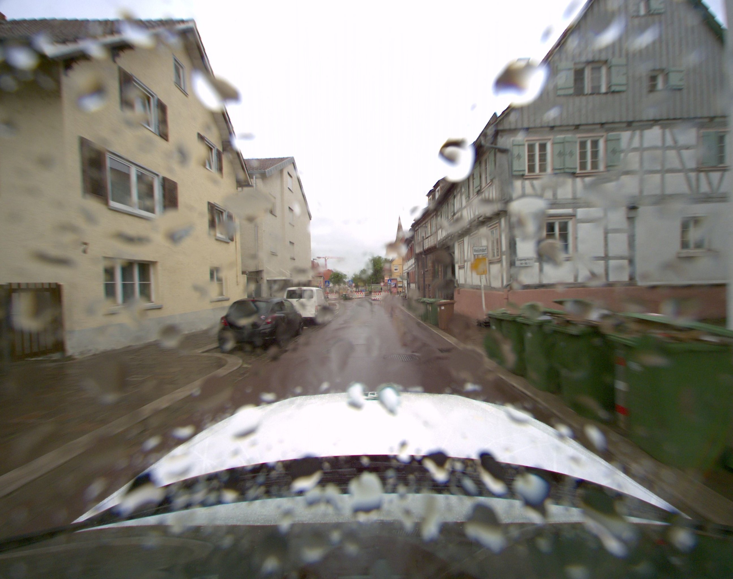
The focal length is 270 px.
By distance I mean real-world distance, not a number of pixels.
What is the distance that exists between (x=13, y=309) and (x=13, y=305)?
89mm

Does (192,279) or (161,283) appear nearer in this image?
(161,283)

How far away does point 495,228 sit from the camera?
10.6 m

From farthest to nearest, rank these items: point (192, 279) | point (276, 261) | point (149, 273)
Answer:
point (276, 261)
point (192, 279)
point (149, 273)

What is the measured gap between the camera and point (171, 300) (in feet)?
31.5

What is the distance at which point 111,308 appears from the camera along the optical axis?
7.61 m

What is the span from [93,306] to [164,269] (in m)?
2.58

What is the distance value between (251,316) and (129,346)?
12.7 ft

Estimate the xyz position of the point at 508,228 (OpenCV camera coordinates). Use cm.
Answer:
(469, -201, 940)

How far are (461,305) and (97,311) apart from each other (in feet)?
46.9

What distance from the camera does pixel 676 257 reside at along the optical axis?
903 centimetres

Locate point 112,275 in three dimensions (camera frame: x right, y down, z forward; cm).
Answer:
(-766, -35, 810)

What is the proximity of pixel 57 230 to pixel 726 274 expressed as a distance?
1360 centimetres

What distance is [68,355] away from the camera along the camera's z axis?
6476mm

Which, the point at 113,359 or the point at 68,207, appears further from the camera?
the point at 113,359

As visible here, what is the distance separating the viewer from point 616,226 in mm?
9110

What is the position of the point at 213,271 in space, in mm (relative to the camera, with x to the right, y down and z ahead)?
(-7151, -715, 12366)

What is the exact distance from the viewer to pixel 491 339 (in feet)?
18.8

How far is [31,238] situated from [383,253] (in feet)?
112

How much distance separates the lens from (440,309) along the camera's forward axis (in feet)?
34.3

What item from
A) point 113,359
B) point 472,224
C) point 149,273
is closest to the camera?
point 113,359

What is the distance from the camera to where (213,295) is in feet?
41.2

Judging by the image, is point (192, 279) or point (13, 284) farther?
point (192, 279)
